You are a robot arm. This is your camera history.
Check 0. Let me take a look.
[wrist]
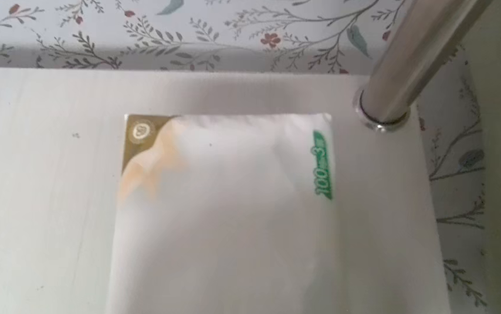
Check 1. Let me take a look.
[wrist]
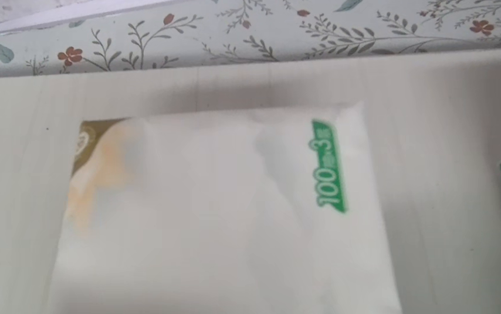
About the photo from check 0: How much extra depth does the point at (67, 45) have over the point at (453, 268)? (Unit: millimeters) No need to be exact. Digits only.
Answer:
60
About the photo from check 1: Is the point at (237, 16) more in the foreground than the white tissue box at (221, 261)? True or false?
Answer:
False
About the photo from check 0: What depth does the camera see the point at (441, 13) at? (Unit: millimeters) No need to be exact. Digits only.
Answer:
167
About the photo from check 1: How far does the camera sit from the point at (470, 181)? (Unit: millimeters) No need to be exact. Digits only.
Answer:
169
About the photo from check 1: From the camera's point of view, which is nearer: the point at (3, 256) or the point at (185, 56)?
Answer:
point at (3, 256)
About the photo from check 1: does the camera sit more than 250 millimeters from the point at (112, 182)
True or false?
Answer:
False
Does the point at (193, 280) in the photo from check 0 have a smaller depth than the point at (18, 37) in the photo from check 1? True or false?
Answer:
True
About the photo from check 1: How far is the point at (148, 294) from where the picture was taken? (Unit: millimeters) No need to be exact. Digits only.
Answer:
90
